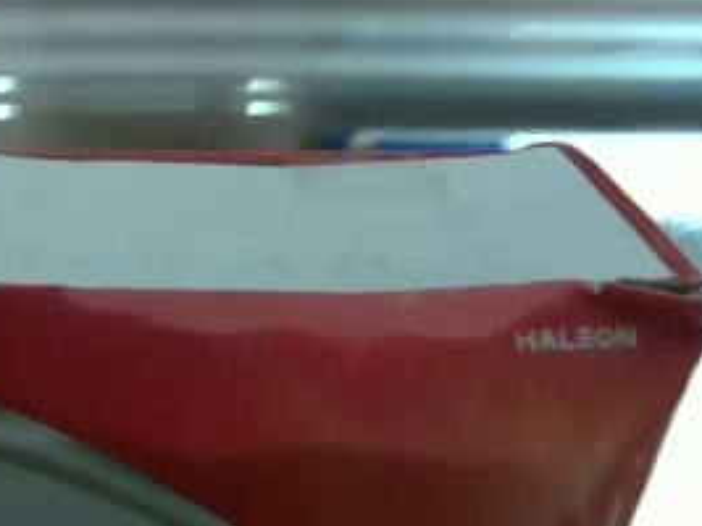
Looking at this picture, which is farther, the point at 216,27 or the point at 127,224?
the point at 216,27

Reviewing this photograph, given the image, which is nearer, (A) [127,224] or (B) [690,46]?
(A) [127,224]

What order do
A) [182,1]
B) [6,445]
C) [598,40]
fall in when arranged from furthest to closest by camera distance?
[598,40], [182,1], [6,445]

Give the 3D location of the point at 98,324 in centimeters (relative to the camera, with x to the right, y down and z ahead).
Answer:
(-1.6, 0.4, 5.3)

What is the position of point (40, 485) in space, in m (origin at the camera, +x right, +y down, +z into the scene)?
(-0.020, 0.014, 0.053)

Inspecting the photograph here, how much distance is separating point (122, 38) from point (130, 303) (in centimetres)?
13.5

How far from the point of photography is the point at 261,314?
5.7cm

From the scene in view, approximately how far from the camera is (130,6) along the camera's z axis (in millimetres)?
174

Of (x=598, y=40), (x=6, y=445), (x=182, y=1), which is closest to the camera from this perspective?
(x=6, y=445)

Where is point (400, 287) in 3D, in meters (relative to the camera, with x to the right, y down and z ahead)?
(0.003, 0.002, 0.062)

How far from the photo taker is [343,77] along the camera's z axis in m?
0.189

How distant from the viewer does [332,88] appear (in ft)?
0.618

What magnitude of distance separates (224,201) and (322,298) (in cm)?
1.5

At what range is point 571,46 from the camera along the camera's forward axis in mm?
200

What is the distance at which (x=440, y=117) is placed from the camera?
0.195 metres

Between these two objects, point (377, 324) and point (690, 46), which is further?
point (690, 46)

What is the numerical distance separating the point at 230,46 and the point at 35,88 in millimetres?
43

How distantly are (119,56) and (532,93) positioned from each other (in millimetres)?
92

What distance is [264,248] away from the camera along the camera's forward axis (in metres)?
0.064

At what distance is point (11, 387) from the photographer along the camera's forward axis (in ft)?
0.170

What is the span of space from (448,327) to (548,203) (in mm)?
23

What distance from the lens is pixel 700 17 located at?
0.207 m
